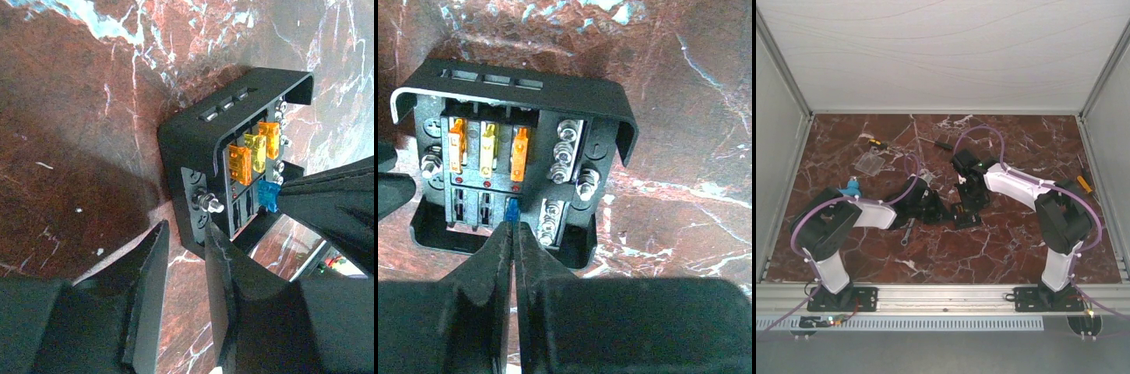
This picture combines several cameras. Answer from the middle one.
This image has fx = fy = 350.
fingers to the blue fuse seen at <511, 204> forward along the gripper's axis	1 cm.
